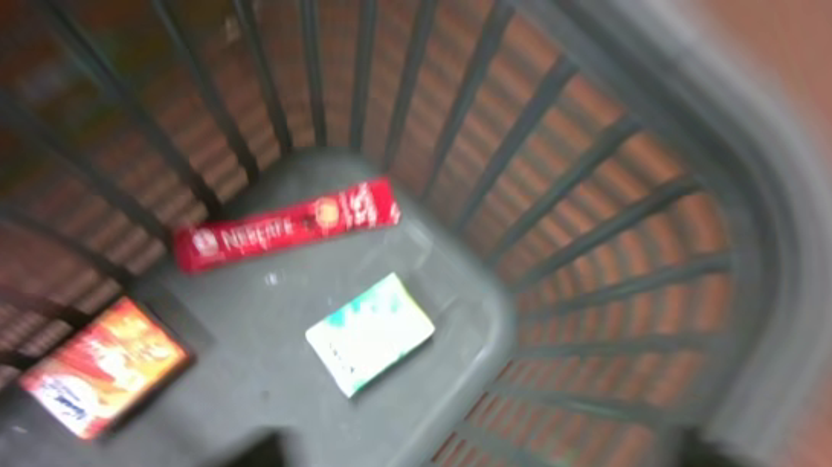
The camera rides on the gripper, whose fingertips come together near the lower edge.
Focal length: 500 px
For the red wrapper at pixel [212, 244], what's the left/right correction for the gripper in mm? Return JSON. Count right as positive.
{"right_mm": -185}
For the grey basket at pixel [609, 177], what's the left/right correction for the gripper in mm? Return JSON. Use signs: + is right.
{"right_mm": 60}
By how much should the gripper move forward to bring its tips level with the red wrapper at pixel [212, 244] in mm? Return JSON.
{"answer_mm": 242}
